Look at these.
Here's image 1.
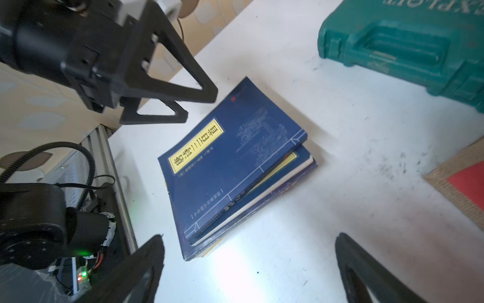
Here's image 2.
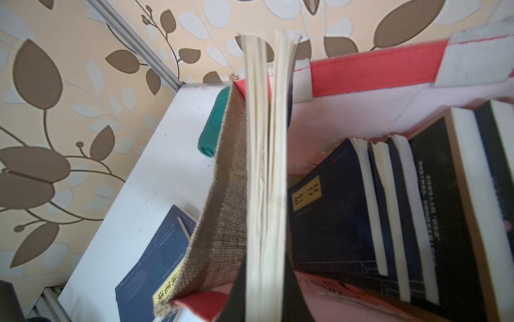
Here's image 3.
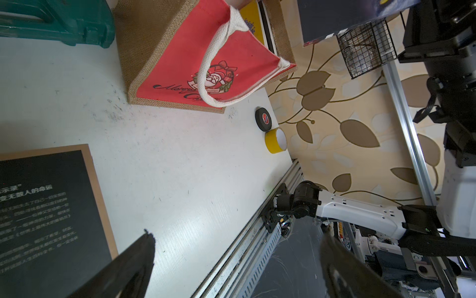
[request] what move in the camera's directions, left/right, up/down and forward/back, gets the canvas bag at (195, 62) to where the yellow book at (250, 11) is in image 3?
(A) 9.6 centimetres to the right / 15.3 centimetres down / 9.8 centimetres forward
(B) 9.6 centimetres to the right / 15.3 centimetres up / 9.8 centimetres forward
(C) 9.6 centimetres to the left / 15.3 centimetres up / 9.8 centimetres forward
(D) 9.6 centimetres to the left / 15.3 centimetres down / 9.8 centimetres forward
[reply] B
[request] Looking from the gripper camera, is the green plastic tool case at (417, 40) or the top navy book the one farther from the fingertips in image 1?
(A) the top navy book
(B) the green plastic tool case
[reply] B
